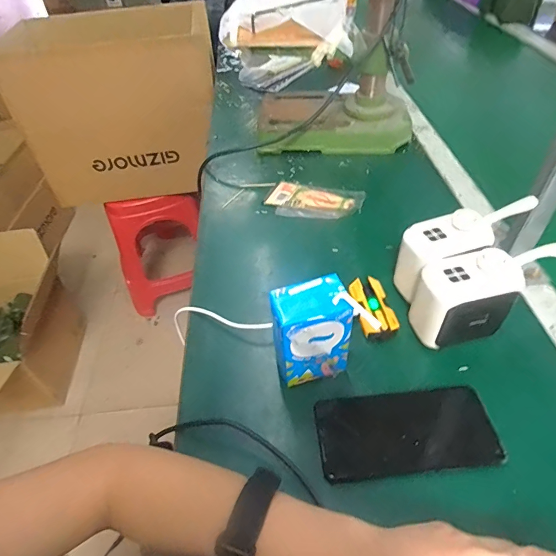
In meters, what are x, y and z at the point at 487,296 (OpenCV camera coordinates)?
(0.191, 0.017, 0.359)

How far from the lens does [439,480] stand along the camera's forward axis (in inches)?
12.94

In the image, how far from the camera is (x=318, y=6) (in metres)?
0.578

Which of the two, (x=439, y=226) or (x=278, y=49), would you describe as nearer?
(x=439, y=226)

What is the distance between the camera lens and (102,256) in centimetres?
186.9

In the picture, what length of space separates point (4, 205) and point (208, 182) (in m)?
1.344

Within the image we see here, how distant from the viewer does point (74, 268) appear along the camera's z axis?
1858mm

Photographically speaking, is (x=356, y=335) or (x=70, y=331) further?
(x=70, y=331)

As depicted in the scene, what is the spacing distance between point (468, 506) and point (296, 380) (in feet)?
0.566

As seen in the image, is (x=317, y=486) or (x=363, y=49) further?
(x=363, y=49)

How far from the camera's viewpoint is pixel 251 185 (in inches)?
26.16

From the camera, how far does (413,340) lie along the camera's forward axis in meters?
0.427

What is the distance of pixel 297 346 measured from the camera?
34.5 cm

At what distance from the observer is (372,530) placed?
0.865 ft

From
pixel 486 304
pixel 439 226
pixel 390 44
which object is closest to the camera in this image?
pixel 486 304

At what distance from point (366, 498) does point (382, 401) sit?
8.7 centimetres

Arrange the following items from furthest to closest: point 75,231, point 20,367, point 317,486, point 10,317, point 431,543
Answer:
point 75,231
point 10,317
point 20,367
point 317,486
point 431,543

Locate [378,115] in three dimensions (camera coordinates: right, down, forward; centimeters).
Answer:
(18.3, -29.8, 72.2)

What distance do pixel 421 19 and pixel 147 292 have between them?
1.709m

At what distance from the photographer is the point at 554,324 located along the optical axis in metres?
0.434

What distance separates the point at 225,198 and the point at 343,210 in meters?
0.190

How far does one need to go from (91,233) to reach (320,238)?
1.661 metres

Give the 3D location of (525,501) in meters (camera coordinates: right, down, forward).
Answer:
(0.199, 0.180, 0.318)
